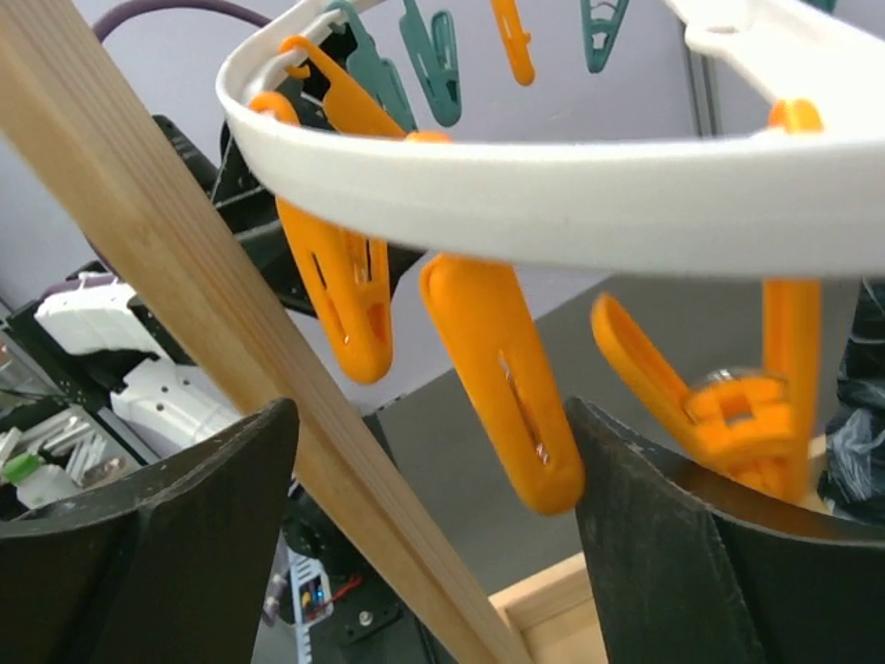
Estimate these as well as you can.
The gripper needs to line up with the orange clothespin near (474, 300); what side-to-side move does that take (inches)?
0.4 inches right
